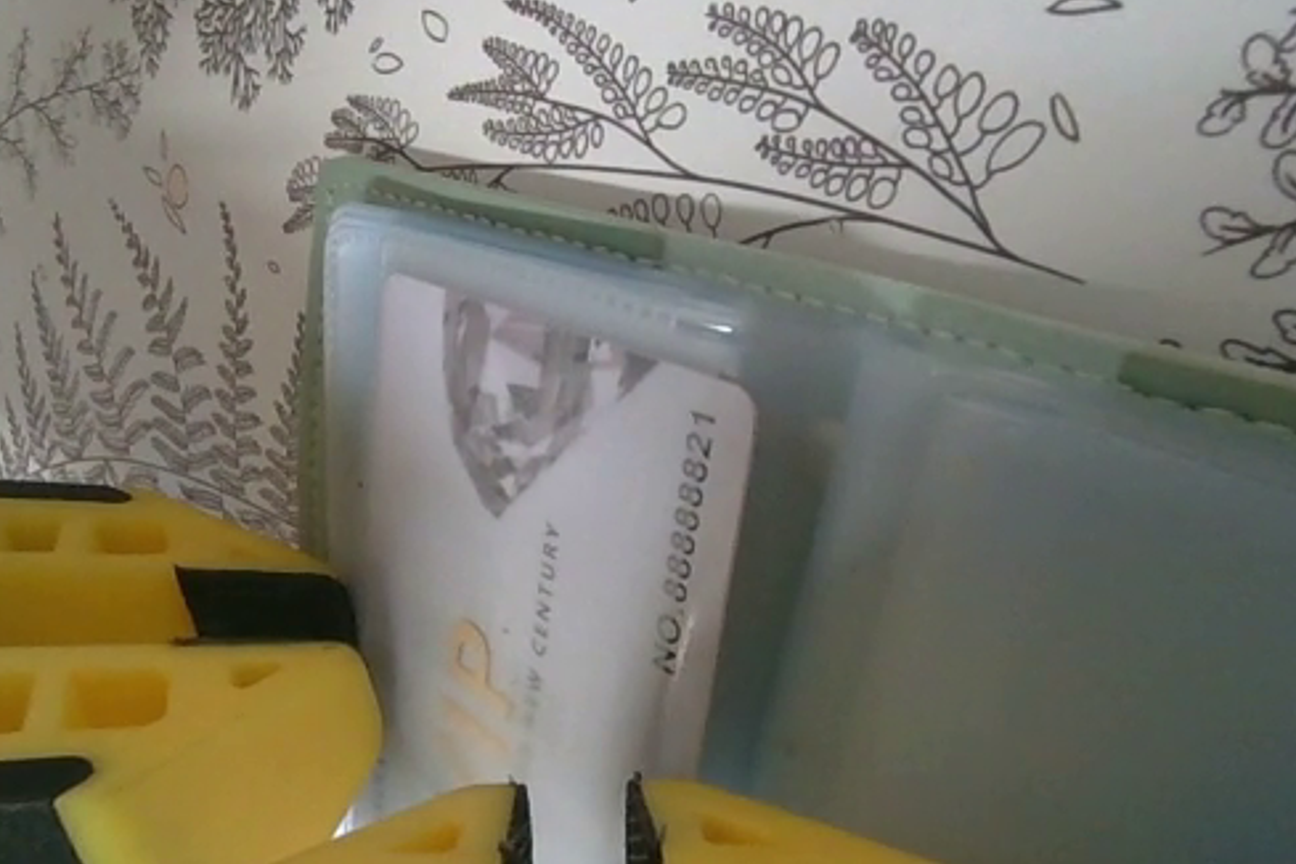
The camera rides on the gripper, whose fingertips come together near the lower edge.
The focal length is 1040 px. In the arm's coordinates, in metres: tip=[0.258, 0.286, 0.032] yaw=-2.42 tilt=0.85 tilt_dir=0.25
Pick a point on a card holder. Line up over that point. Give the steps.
Card holder: at (1064, 634)
Spot straight below the gripper: (716, 762)
Gap right in the picture ≈ 0.036 m
Gap up in the picture ≈ 0.021 m
Picture right, in the arm's axes = (cos(yaw), sin(yaw)) = (cos(-2.42), sin(-2.42)) = (-0.751, -0.661)
Picture up, in the arm's axes = (-sin(yaw), cos(yaw)) = (0.661, -0.751)
Move = gap right × picture right + gap up × picture up = 0.036 × (-0.751, -0.661) + 0.021 × (0.661, -0.751) = (-0.013, -0.040) m
New position = tip + move = (0.258, 0.286) + (-0.013, -0.040) = (0.245, 0.246) m
Length of the move = √((-0.013)² + (-0.040)²) = 0.042 m
Lined up before the move (within 0.02 m)? 0.042 ≥ 0.02, so no
